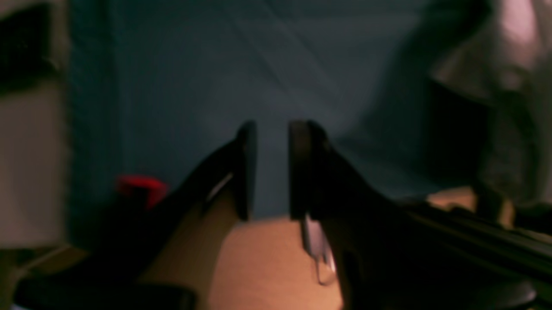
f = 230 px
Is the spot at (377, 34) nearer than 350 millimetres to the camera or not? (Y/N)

Y

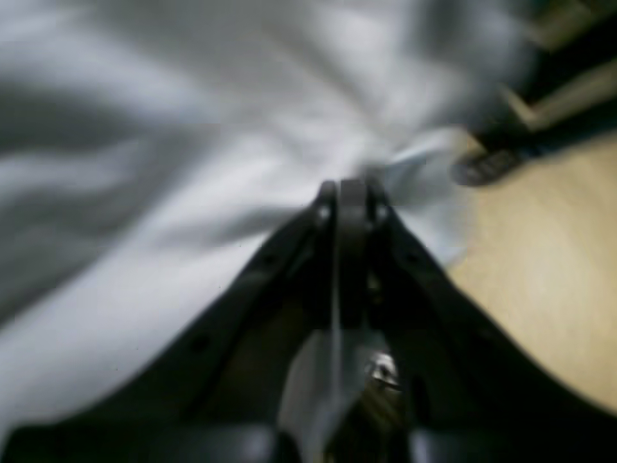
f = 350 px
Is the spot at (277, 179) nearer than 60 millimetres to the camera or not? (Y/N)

N

